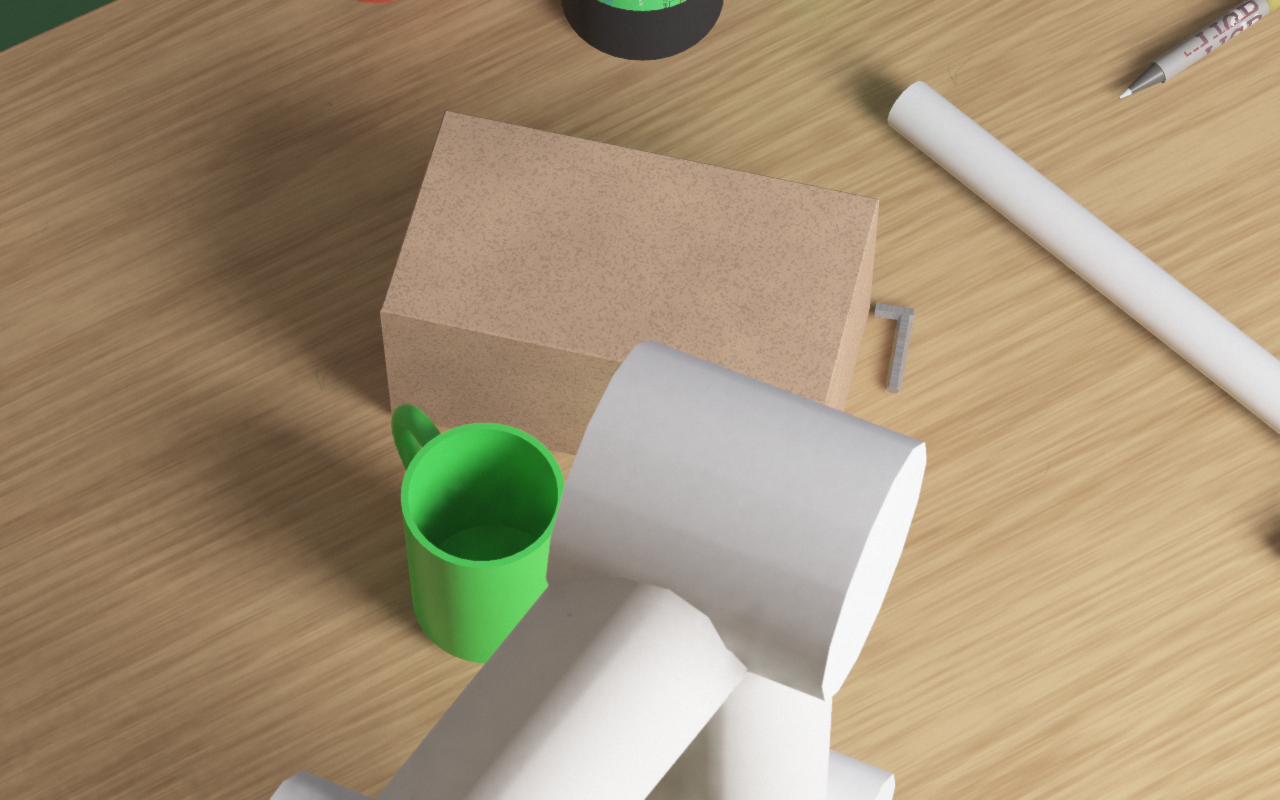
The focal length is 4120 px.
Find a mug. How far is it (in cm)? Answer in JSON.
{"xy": [474, 519], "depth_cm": 175.9}
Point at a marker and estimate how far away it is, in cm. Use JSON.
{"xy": [1202, 43], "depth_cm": 187.8}
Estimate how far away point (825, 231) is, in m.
1.735
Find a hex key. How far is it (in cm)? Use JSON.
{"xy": [898, 342], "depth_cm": 180.6}
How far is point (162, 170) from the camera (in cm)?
185.9
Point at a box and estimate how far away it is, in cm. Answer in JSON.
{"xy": [611, 273], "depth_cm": 172.5}
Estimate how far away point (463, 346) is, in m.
1.726
